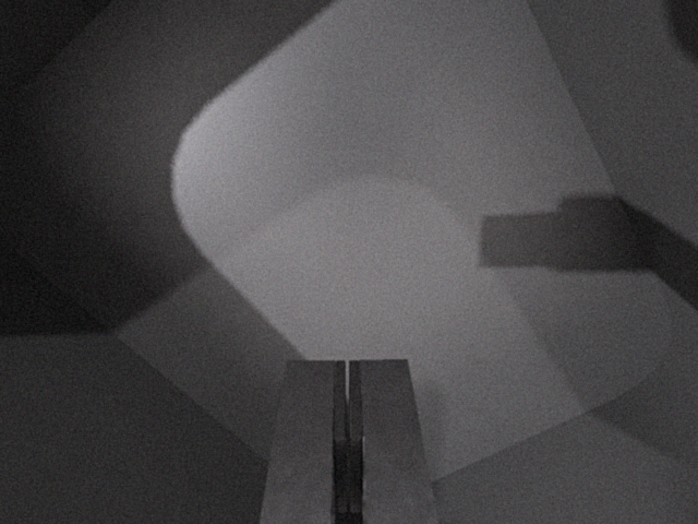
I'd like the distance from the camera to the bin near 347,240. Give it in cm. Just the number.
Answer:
15.4
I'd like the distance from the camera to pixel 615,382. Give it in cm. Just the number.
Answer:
18.5
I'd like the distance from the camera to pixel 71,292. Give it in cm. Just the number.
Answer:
16.1
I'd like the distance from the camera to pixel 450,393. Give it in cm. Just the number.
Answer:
18.6
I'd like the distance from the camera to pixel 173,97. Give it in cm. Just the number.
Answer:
13.2
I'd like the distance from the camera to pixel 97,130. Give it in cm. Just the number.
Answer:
13.5
